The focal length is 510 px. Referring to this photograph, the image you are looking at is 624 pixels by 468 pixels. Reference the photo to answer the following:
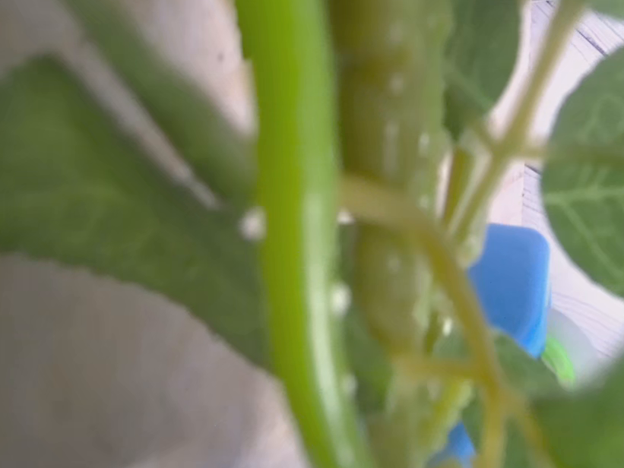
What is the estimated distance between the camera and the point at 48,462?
62mm

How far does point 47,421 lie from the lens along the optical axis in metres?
0.062

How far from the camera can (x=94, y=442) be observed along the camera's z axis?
0.221 ft

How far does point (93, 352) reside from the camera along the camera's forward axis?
6.6cm

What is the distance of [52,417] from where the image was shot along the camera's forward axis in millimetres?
62

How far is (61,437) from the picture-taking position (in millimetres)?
63

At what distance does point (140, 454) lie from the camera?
0.075 m

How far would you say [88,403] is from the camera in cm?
6.6

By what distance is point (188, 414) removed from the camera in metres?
0.082
